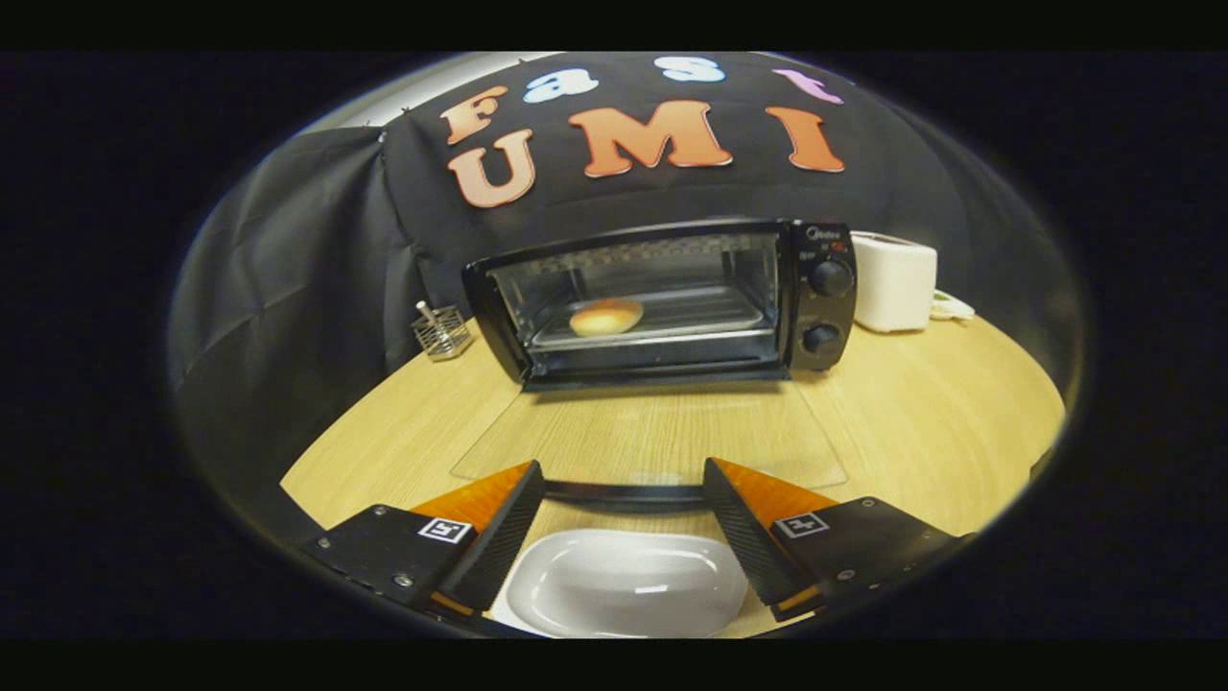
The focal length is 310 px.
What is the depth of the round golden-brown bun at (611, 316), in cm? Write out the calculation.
Real span ≈ 8.8 cm
Endpoints: (569, 321), (642, 314)
Span in the image = √((642 - 569)² + (321 - 314)²) = 73 px
Distance from the camera = focal length · real span / span in the image = 310 · 8.8 / 73 = 37.4 cm
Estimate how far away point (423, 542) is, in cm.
6.2
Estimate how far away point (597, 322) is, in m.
0.357
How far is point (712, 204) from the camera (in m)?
0.635
